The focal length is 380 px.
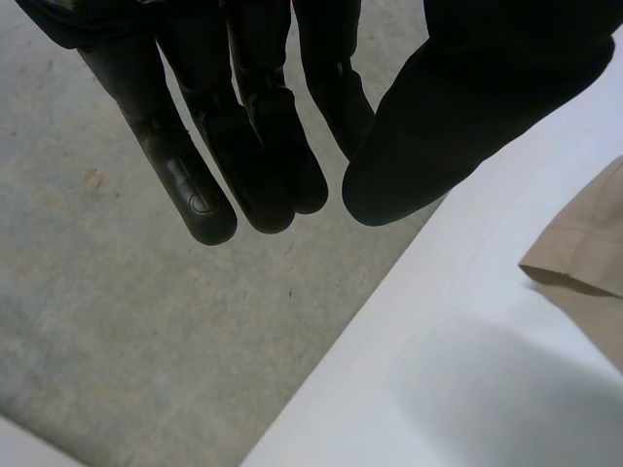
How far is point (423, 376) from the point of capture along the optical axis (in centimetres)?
34.6

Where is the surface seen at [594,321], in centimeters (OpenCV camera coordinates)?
(17.8, 5.4, 23.9)

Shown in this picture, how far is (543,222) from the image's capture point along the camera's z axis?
1.142ft

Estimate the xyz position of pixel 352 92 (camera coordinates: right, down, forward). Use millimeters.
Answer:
(16, -57, 150)

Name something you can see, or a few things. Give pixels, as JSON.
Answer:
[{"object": "shorts", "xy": [584, 264]}]

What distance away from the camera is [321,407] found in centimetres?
47.1

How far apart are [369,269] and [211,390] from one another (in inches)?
11.57

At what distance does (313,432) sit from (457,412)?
0.215 m

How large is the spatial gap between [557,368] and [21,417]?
0.637 metres

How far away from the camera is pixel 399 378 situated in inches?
14.75

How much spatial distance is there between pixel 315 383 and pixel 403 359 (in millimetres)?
184

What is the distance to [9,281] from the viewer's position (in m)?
0.503

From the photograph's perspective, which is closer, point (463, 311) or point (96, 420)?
point (463, 311)

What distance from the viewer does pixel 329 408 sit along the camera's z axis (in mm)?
453

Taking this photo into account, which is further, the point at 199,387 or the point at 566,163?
the point at 199,387

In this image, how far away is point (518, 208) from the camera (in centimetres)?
39.9

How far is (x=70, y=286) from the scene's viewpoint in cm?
51.6

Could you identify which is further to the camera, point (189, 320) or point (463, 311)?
point (189, 320)
